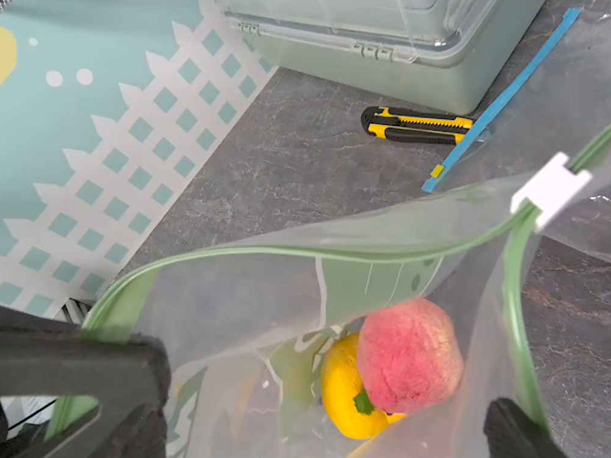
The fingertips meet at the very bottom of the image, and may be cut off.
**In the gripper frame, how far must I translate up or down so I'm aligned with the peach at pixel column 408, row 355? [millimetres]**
108 mm down

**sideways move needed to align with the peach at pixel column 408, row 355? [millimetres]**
54 mm to the right

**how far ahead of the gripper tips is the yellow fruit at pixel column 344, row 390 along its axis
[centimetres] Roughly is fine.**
15 cm

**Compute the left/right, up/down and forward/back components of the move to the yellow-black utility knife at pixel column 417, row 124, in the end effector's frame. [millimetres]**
109 mm to the right, 48 mm down, 416 mm forward

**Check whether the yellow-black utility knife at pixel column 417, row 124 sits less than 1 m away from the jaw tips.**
yes

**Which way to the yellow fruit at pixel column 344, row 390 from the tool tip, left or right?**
right

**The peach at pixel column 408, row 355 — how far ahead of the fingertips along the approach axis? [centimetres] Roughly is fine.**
13 cm

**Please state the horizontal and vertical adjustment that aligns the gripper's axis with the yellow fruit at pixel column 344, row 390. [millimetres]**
14 mm to the right, 163 mm down

